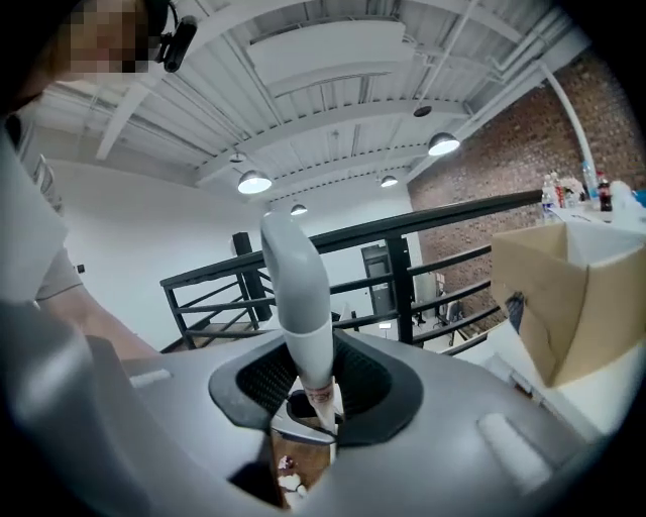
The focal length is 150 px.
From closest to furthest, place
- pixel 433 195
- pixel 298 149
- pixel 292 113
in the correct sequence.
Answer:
pixel 292 113 → pixel 298 149 → pixel 433 195

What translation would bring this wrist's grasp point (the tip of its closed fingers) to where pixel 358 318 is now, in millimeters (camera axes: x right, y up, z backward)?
(190, -240, -549)

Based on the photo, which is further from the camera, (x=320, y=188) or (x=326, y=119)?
(x=320, y=188)

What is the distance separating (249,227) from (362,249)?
421.3 centimetres

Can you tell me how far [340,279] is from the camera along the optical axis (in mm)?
5950

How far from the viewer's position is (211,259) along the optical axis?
2727 mm

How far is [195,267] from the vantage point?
7.568 ft

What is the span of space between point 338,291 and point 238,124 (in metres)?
2.799

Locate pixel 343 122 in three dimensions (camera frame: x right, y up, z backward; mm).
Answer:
(395, 2090, -1957)

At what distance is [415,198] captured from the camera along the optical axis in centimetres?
500.8

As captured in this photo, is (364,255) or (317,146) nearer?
(317,146)

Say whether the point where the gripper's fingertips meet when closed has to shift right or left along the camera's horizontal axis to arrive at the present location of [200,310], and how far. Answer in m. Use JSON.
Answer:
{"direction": "left", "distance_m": 0.717}

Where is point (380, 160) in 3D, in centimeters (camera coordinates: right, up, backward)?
(168.9, 261.0, -365.3)

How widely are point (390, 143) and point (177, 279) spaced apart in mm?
4892

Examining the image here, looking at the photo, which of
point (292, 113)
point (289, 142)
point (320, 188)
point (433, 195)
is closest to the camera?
point (292, 113)

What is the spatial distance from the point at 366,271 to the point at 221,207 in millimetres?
5374

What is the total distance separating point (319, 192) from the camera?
5.703 metres

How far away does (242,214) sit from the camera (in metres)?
4.083

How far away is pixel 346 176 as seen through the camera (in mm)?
5219

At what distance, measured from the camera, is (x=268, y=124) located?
2009 mm

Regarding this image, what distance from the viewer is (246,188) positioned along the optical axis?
2102 mm

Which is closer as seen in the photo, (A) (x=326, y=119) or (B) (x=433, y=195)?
(A) (x=326, y=119)

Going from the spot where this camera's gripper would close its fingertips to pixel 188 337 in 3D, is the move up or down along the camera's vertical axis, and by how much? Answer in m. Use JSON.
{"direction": "down", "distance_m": 0.562}

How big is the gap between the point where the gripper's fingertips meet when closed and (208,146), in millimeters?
3304

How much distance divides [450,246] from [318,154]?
4.472 meters

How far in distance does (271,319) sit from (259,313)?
173 millimetres

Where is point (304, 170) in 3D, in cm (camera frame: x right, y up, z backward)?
(-40.7, 238.4, -397.7)
